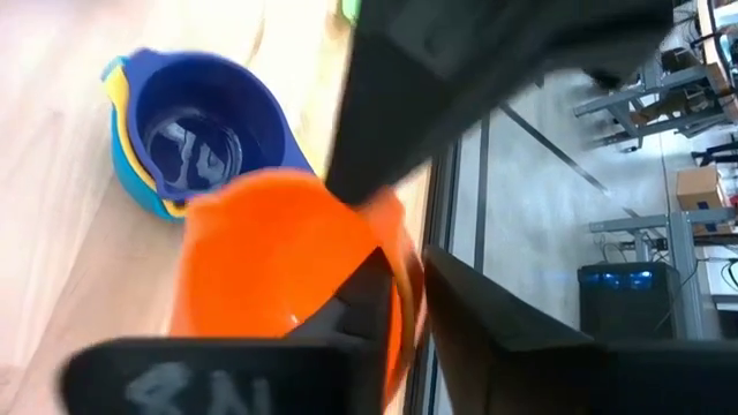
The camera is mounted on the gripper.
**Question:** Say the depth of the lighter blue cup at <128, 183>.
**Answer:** 17.8 cm.

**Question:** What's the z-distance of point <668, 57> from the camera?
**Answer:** 275.5 cm.

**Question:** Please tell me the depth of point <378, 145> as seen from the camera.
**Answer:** 8.2 cm.

